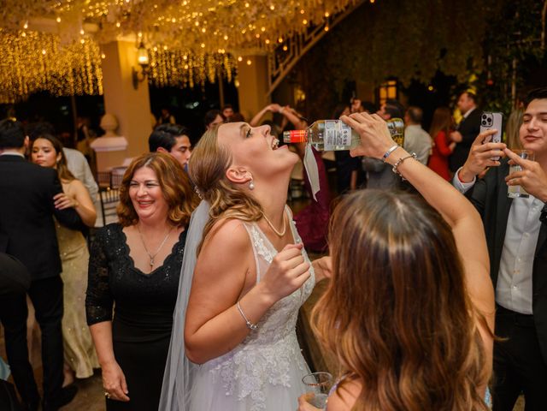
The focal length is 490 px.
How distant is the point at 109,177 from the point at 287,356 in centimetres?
526

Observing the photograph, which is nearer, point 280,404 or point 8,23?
point 280,404

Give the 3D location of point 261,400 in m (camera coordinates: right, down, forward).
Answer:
(-0.04, 0.63, 1.58)

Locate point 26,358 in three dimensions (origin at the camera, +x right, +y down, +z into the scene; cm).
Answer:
(-142, 87, 278)

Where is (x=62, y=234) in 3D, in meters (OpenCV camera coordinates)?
(-1.33, 0.18, 3.07)

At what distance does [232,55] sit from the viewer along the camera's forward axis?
1102 centimetres

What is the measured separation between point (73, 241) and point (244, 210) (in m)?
1.97

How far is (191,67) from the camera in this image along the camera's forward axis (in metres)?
10.4

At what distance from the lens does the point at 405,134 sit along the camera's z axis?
4840mm

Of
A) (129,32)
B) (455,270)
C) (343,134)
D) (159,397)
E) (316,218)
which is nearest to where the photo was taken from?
(455,270)

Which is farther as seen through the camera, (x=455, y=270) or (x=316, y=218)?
(x=316, y=218)

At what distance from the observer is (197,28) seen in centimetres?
824

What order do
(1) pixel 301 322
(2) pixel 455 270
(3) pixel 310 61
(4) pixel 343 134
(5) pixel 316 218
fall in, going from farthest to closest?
(3) pixel 310 61, (5) pixel 316 218, (1) pixel 301 322, (4) pixel 343 134, (2) pixel 455 270

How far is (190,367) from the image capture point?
5.72 feet

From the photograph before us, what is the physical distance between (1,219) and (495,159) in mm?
2498

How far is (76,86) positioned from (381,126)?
41.3ft

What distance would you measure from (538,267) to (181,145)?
215 cm

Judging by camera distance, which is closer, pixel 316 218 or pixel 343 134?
pixel 343 134

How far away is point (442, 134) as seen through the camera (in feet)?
18.5

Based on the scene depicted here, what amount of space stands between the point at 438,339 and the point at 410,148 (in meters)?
4.11

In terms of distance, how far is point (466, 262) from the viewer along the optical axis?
1073mm

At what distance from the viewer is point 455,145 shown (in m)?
5.60

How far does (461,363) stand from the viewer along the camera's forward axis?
33.0 inches
